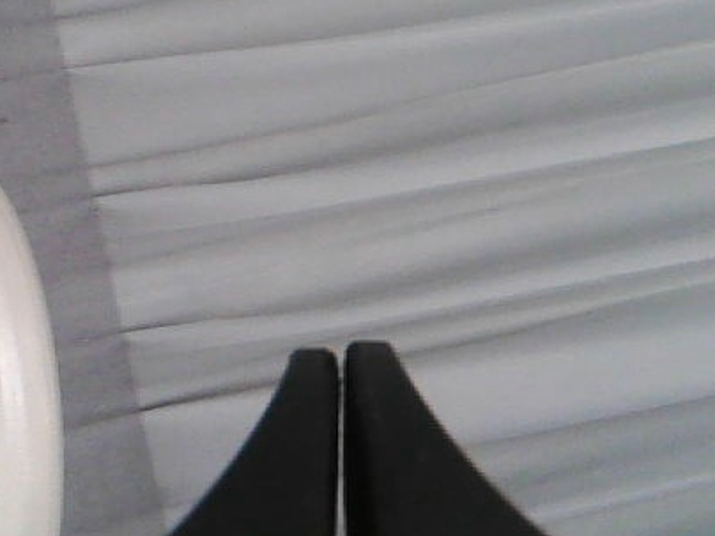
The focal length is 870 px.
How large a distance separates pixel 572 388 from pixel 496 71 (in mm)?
324

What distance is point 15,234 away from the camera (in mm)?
427

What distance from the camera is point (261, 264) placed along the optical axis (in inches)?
32.80

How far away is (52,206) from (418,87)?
0.342m

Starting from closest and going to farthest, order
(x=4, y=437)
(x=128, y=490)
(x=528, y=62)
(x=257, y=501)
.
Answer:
(x=257, y=501), (x=4, y=437), (x=128, y=490), (x=528, y=62)

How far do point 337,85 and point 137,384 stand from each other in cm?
34.5

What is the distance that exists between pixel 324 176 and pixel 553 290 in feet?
0.853

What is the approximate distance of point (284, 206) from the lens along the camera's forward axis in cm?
80.3

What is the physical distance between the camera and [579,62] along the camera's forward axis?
0.797 metres

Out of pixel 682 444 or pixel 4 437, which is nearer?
pixel 4 437

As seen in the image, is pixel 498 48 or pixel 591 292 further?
pixel 591 292

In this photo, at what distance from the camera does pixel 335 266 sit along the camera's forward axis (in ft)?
2.755

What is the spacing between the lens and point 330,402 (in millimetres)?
100

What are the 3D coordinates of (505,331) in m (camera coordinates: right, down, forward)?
(0.146, 0.063, 0.887)

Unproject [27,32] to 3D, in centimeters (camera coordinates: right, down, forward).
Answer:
(-24.4, -17.3, 63.2)

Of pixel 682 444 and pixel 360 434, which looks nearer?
pixel 360 434

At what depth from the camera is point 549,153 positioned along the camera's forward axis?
82.6cm

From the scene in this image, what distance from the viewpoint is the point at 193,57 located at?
0.739 meters

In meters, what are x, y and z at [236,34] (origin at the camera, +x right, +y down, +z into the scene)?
(-0.105, -0.201, 0.739)

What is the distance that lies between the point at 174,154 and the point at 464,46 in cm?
28.0

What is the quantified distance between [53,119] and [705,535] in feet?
2.353

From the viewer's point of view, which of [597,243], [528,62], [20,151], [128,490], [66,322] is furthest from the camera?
[597,243]

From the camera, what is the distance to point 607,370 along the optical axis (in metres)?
0.885
